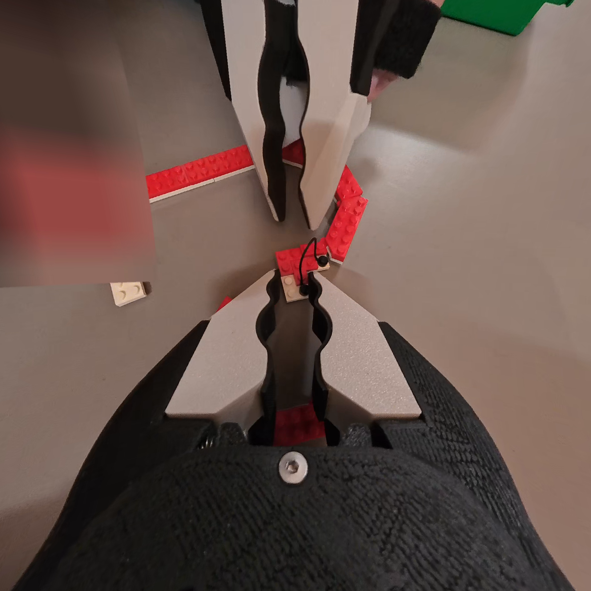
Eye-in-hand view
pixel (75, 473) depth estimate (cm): 12.5
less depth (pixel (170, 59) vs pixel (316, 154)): pixel (316, 154)
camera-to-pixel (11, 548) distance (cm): 11.6
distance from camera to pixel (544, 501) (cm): 13.2
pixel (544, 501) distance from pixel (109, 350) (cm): 25.2
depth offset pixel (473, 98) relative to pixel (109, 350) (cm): 6.8
